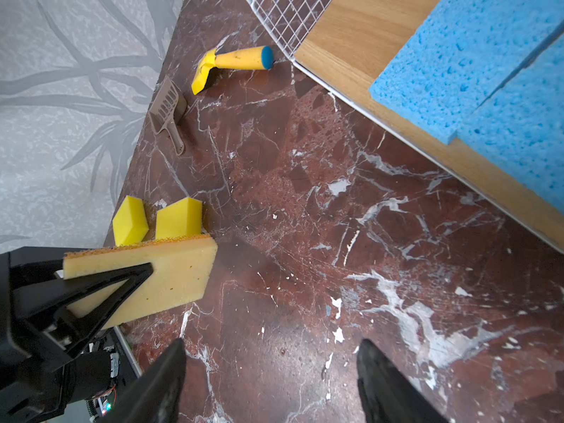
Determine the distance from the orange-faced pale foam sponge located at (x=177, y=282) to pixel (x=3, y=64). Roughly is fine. ~58 cm
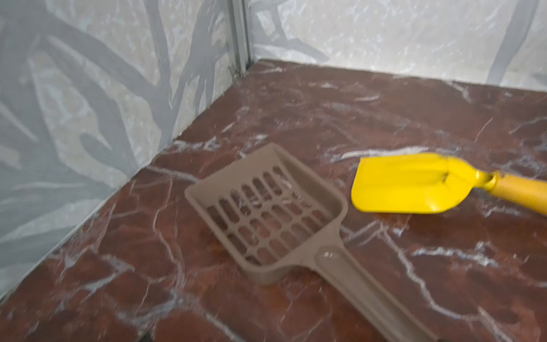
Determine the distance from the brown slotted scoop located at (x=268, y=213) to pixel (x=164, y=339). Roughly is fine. ~10 cm
